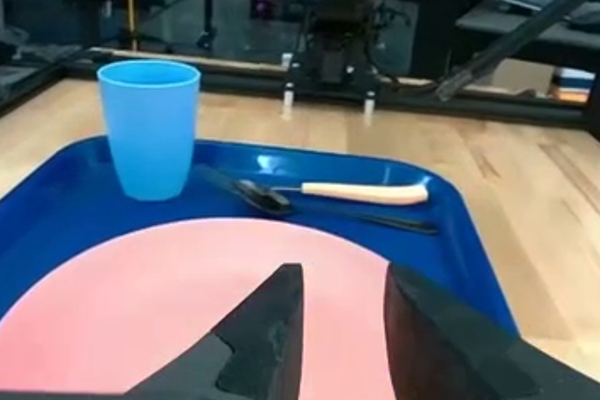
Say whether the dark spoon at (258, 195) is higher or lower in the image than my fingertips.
higher

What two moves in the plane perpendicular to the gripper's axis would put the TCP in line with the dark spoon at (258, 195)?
left 3.9cm, down 10.7cm

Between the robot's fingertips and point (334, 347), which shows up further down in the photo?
point (334, 347)

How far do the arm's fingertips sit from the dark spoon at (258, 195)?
~36.2cm

